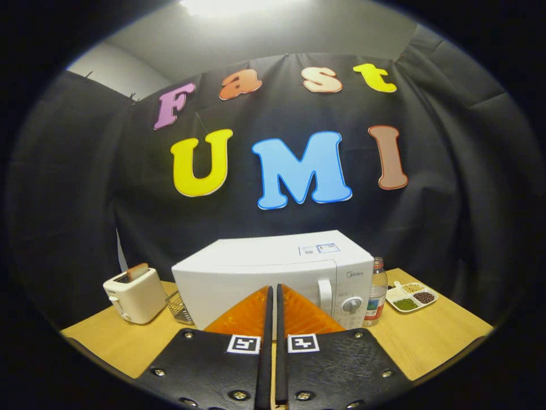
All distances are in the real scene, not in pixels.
The distance from pixel [193, 178] to pixel [214, 88] is 22.4 in.
Pixel [381, 203] has a depth from the camera of 24.4 in.
In this photo, of pixel [214, 88] and pixel [359, 158], the more distant one is pixel [214, 88].
Pixel [193, 178] is at a depth of 28.5 in.
